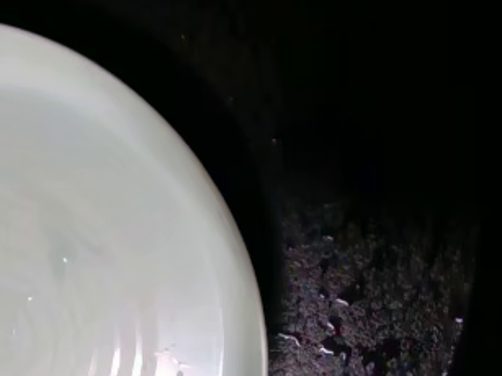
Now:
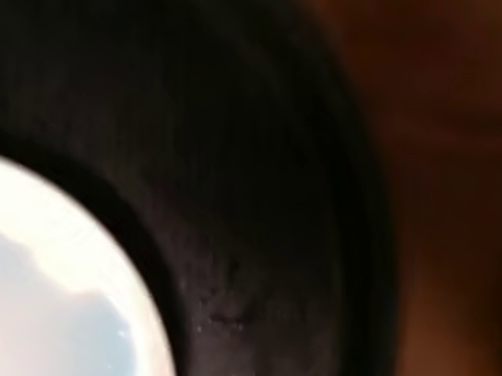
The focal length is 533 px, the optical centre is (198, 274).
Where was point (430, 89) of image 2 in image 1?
out of view
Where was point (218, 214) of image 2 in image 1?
[230, 22]
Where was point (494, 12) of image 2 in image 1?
out of view
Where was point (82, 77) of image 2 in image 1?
out of view
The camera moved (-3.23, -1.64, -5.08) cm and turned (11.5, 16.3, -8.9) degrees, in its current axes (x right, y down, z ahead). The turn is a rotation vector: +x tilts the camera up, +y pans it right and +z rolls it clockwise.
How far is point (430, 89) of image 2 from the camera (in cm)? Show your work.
In image 1: out of view, so can't triangulate
Depth: about 21.1 cm
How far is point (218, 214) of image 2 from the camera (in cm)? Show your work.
In image 1: (230, 22)
Lens distortion: small
Without the rotation = (230, 22) rotated by (-11.5, -16.3, 8.9) degrees = (109, 137)
Parallax in x = 109 - 218 = -109 px
Pixels from centre = 109 - 198 = -89 px
Depth = (focal length * move right - pixels from centre * move ahead) / parallax = (533 * (-3.23) - (-89) * (-5.08)) / (-109) = (-1721.59 - 452.12) / (-109) = -2173.71 / (-109) = 19.9 cm
